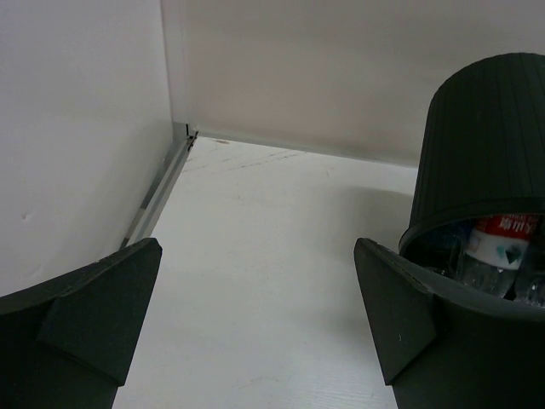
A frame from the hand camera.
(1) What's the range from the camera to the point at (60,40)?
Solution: Around 35.5 cm.
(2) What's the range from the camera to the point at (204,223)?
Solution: Around 57.0 cm.
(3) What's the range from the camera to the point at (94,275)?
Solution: Around 9.6 cm.
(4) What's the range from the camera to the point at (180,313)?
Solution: Around 45.4 cm.
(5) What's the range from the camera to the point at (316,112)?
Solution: Around 71.5 cm.
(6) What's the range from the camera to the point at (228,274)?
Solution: Around 50.5 cm.
